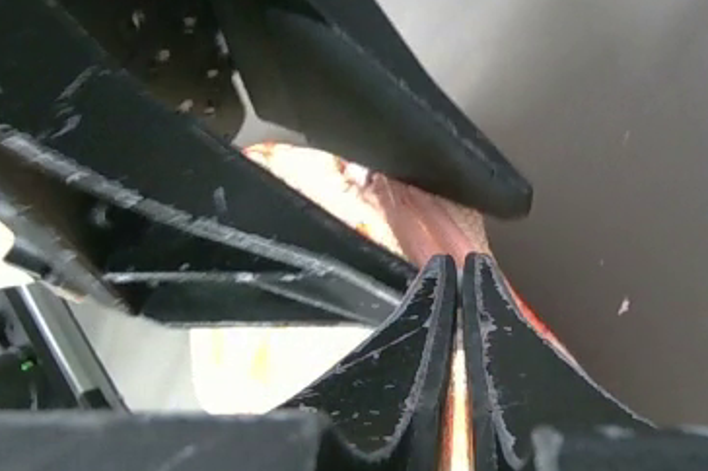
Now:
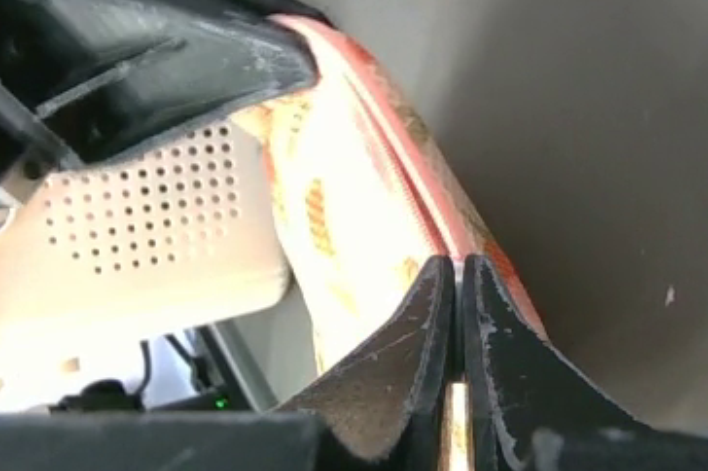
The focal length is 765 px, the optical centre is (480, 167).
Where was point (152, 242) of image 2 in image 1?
out of view
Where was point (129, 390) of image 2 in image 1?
out of view
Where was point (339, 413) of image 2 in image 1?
on the gripper
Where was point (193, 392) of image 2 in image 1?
out of view
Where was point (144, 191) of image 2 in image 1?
out of view
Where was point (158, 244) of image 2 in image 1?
out of view
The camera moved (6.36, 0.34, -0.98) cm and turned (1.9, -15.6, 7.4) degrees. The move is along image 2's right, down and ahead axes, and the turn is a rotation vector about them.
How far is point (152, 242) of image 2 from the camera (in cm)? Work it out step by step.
Same point in image 1: out of view, so can't triangulate
Depth by eye ≈ 45.4 cm
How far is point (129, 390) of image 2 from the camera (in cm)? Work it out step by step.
Same point in image 1: out of view, so can't triangulate
Depth by eye ≈ 62.8 cm
